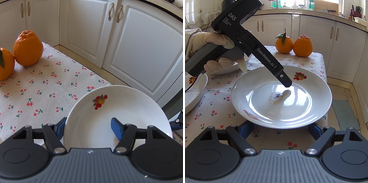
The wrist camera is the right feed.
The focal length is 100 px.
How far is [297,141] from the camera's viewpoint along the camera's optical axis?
0.444 ft

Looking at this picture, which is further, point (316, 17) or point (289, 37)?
point (289, 37)

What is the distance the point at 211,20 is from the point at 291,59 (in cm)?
182.2

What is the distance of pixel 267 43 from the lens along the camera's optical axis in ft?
3.902

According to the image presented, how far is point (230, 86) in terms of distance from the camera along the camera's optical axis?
24.2 centimetres

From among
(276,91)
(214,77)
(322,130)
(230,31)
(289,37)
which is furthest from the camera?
(289,37)

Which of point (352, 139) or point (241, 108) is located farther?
point (241, 108)

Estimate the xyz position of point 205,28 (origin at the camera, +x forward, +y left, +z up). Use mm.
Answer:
(1243, 1215, 1077)

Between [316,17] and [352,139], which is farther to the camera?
[316,17]

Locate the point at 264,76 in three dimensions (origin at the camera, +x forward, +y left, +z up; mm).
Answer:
(214, 26, 32)

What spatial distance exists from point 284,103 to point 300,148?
2.91 inches

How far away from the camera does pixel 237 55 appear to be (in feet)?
0.519

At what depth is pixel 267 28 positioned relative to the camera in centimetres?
107.0

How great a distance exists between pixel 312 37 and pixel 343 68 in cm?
50.1

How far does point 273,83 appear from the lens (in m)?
0.211

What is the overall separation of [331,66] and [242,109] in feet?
3.966

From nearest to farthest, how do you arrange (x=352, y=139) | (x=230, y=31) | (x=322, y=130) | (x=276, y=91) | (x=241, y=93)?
(x=352, y=139), (x=322, y=130), (x=230, y=31), (x=241, y=93), (x=276, y=91)

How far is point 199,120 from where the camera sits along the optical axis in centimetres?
15.7

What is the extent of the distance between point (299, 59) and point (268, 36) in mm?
931

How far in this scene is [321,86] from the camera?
17.6cm

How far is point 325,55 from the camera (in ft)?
3.379

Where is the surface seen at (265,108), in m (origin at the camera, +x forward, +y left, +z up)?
(0.162, 0.018, -0.026)

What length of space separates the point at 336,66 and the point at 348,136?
1222 mm
